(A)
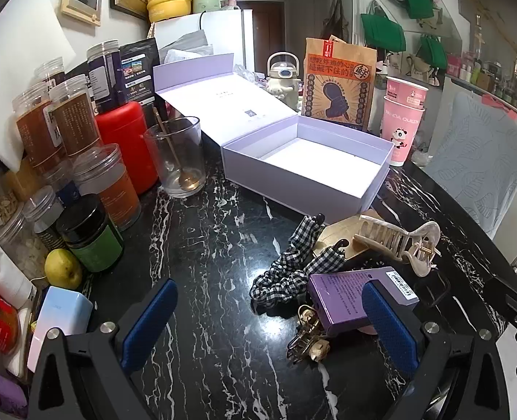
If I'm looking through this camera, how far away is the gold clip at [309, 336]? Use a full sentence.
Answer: From the lens, the gold clip at [309, 336] is about 0.152 m away.
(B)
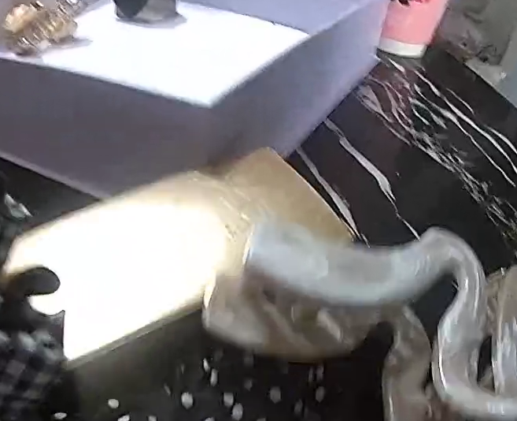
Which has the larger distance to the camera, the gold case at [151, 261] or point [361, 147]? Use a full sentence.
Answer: Comparing point [361, 147] and the gold case at [151, 261], the more distant object is point [361, 147].
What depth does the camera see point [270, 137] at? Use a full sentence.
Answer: Point [270, 137] lies at roughly 0.197 m from the camera.
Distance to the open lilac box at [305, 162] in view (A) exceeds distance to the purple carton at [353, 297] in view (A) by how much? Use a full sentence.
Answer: The camera's distance to the open lilac box at [305, 162] in view (A) is greater than its distance to the purple carton at [353, 297] in view (A) by 0.252 m.
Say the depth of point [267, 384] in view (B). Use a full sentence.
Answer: In camera coordinates, point [267, 384] in view (B) has a depth of 0.121 m.
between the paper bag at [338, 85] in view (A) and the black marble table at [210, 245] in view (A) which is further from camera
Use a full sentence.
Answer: Of the paper bag at [338, 85] in view (A) and the black marble table at [210, 245] in view (A), the one farther from the camera is the paper bag.
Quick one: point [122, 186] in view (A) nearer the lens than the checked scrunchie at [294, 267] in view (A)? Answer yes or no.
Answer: No.
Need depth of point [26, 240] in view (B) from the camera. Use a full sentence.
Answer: The estimated depth of point [26, 240] in view (B) from the camera is 0.122 m.
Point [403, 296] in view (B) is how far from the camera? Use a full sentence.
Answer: Seen from the camera, point [403, 296] in view (B) lies at a depth of 0.109 m.
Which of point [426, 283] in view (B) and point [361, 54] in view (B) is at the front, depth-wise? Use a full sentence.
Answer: Of point [426, 283] in view (B) and point [361, 54] in view (B), the lower depth value goes to point [426, 283] in view (B).
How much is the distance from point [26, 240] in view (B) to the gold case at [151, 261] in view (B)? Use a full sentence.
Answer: Measured in 3D, the distance from point [26, 240] in view (B) to the gold case at [151, 261] in view (B) is 0.037 m.
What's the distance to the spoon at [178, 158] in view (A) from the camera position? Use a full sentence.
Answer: The estimated depth of the spoon at [178, 158] in view (A) from the camera is 0.292 m.
